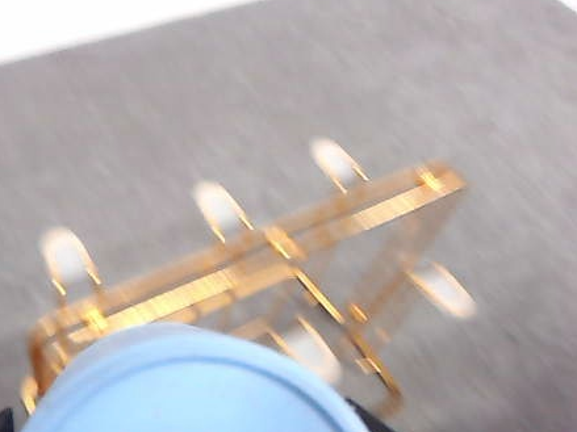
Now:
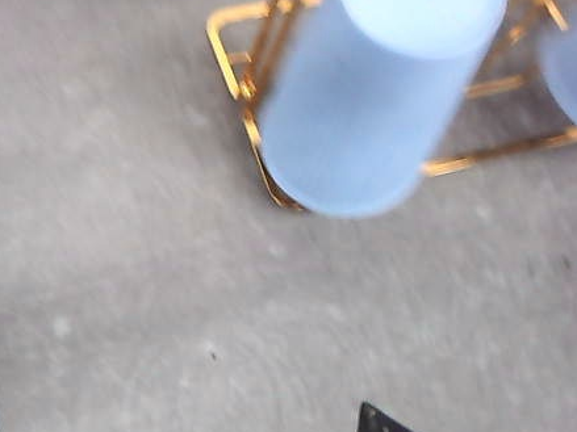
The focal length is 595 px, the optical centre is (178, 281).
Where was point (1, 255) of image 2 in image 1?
out of view
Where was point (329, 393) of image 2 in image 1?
out of view
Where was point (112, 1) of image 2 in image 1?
out of view
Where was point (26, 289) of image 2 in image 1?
out of view
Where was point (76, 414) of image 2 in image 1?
out of view
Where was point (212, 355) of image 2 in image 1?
out of view
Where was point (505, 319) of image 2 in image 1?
out of view
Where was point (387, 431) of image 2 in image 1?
on the gripper
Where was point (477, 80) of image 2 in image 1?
hidden
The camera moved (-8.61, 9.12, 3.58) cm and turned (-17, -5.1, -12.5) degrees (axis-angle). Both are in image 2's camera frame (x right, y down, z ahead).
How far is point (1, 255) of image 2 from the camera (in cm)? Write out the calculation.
Same point in image 1: out of view, so can't triangulate
Depth by eye ≈ 31.6 cm
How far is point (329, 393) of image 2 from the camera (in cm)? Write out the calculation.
Same point in image 1: out of view, so can't triangulate
Depth by eye ≈ 31.5 cm
